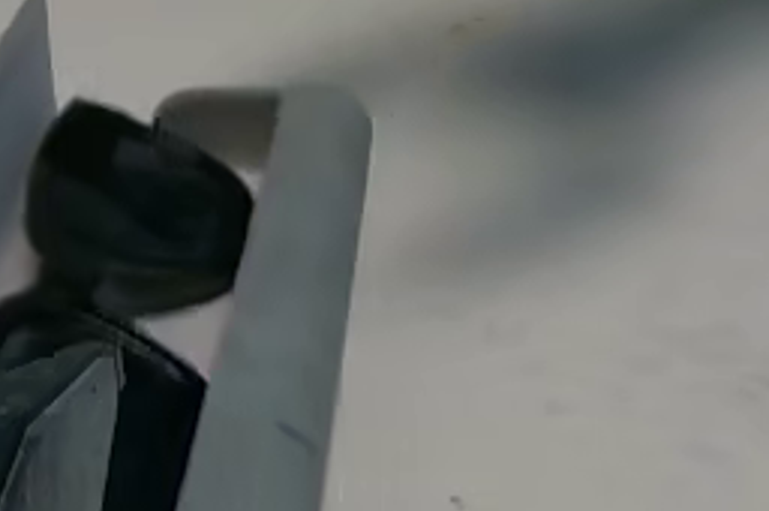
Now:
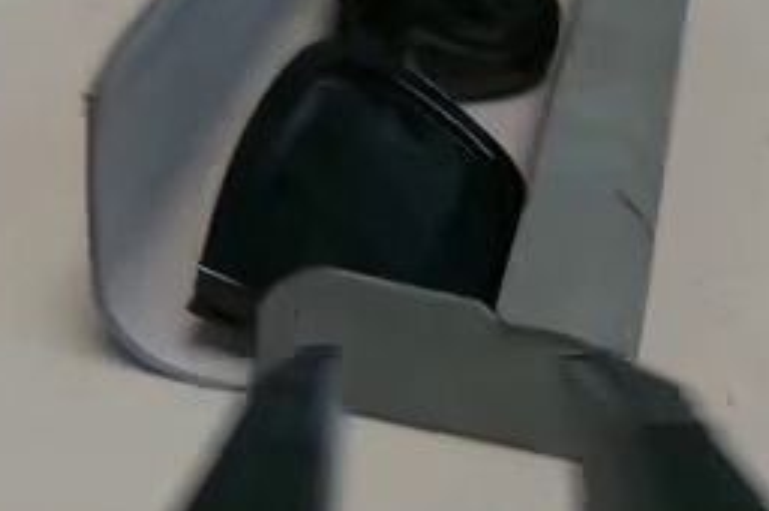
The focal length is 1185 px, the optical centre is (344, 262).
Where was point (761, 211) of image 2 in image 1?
[436, 392]
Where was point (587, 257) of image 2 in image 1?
[247, 497]
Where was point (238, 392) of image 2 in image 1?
out of view
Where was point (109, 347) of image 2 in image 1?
out of view
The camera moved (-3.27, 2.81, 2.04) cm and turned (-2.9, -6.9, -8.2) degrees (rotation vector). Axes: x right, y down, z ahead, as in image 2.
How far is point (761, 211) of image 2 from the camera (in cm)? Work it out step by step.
In image 1: (436, 392)
Lens distortion: small
Without the rotation = (436, 392) rotated by (2.9, 6.9, 8.2) degrees = (565, 355)
Disparity in x = 565 - 761 = -196 px
Pixels from centre = 565 - 344 = 221 px
Depth = (focal length * move right - pixels from centre * move ahead) / disparity = (1185 * (-3.27) - 221 * 2.04) / (-196) = (-3874.95 - 450.84) / (-196) = -4325.79 / (-196) = 22.1 cm
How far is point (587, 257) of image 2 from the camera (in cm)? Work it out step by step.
In image 1: (247, 497)
Lens distortion: small
Without the rotation = (247, 497) rotated by (2.9, 6.9, 8.2) degrees = (362, 429)
Disparity in x = 362 - 587 = -225 px
Pixels from centre = 362 - 344 = 18 px
Depth = (focal length * move right - pixels from centre * move ahead) / disparity = (1185 * (-3.27) - 18 * 2.04) / (-225) = (-3874.95 - 36.72) / (-225) = -3911.67 / (-225) = 17.4 cm
